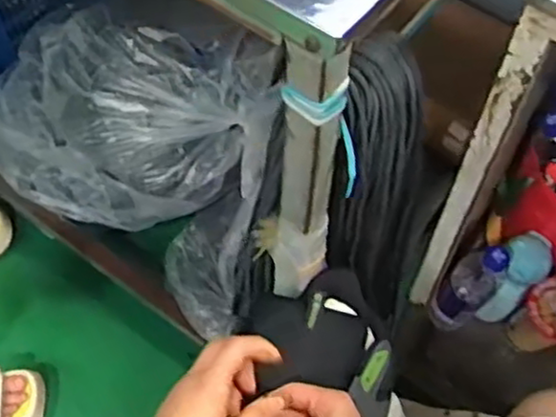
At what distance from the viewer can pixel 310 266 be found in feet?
2.189

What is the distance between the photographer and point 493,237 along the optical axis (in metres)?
1.197

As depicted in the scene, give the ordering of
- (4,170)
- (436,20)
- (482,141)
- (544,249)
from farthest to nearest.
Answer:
(4,170) → (436,20) → (544,249) → (482,141)

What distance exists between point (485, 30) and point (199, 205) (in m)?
0.518

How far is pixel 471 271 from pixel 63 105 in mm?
683

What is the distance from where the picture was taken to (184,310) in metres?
1.115

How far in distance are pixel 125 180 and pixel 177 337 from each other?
263mm

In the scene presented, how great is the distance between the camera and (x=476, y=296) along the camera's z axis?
108.7cm

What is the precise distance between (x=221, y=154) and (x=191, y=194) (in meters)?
0.080

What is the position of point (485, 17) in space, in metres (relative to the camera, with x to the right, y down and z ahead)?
(0.290, -0.267, 1.002)

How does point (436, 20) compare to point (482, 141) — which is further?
point (436, 20)

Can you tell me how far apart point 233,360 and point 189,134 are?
0.639 meters

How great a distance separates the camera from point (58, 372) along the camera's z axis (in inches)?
45.59

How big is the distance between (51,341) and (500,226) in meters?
0.763

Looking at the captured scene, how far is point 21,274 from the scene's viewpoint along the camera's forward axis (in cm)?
126.2

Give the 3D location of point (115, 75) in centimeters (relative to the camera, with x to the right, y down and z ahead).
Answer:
(-24.2, -19.9, 109.2)

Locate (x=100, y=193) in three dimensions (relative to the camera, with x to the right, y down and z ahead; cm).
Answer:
(-27.6, -2.3, 114.4)

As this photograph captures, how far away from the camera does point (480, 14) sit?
100.4 cm

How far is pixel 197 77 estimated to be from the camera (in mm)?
1114

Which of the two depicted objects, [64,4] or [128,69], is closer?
[128,69]

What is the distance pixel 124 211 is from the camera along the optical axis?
1.171 meters

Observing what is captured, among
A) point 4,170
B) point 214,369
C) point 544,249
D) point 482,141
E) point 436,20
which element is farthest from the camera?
point 4,170

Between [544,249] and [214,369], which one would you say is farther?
[544,249]
